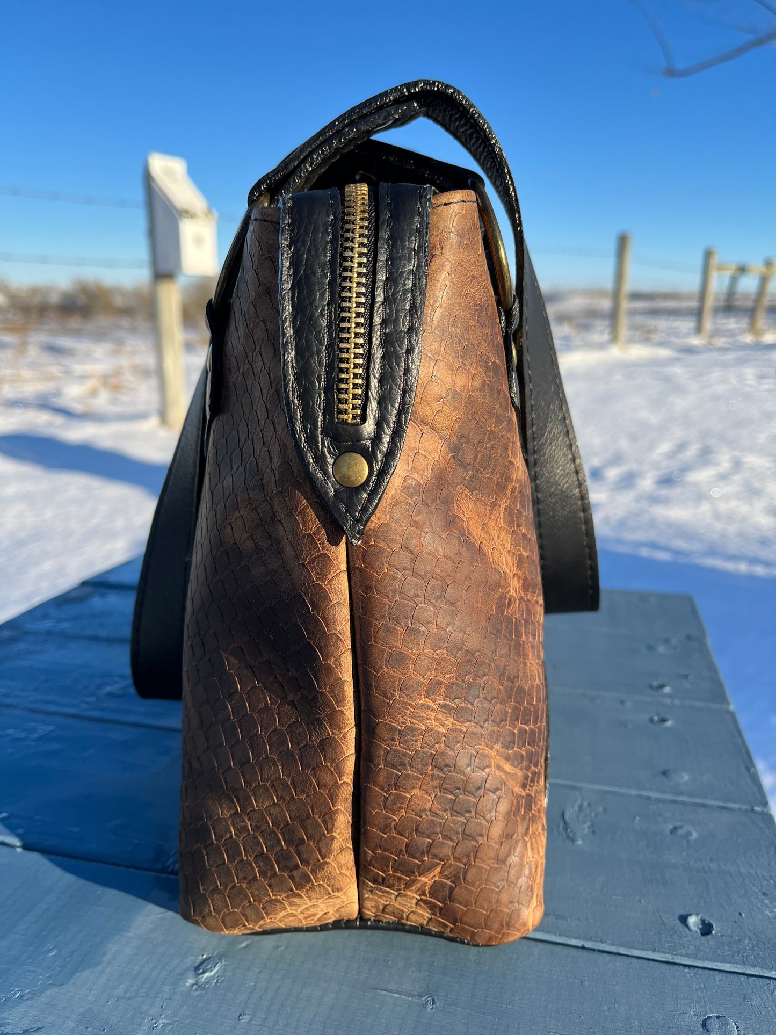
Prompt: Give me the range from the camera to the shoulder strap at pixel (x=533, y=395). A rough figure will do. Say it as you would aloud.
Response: Thirty-eight centimetres.

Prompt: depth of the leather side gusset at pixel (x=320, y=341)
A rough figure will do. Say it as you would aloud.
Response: Twenty-nine centimetres.

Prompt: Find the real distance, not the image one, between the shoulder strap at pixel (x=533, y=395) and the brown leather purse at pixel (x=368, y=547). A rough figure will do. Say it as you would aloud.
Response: Twelve centimetres.

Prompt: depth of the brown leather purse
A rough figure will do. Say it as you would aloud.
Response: Twenty-nine centimetres.

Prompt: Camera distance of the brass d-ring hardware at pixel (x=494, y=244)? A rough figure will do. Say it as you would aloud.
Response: Thirty-three centimetres.

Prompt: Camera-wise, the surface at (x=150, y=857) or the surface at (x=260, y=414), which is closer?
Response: The surface at (x=260, y=414).

